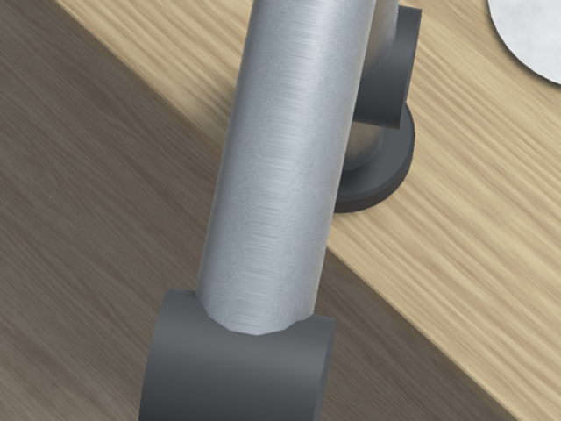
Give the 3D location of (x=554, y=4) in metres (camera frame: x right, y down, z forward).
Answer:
(0.271, -0.204, 2.257)

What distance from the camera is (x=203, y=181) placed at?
286.5 cm

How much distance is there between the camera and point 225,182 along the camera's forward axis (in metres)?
1.569

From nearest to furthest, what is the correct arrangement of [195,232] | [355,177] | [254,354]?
[254,354], [355,177], [195,232]

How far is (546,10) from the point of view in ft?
7.397

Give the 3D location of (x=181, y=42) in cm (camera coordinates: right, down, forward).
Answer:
(-9.8, -16.5, 224.1)

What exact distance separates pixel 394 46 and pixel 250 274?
47.8 cm

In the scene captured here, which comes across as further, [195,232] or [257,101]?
[195,232]

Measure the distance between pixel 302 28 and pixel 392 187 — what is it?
0.622 metres

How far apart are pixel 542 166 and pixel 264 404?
2.372 ft

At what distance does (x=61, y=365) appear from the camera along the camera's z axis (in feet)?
9.062

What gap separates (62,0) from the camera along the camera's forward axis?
2259mm

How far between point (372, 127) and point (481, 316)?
20.6 cm

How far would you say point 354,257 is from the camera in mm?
2147

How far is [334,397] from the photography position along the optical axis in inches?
108.18

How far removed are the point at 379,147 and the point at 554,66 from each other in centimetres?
20.2

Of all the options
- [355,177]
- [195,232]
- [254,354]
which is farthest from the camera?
[195,232]

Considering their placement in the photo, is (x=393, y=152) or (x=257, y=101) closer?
(x=257, y=101)

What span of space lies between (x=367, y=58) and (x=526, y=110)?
1.043 ft

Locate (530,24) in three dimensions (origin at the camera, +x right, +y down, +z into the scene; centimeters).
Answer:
(24.6, -18.3, 224.4)

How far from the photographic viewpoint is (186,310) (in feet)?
5.127

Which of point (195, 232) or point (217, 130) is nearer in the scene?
point (217, 130)

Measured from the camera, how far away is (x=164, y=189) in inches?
112.63
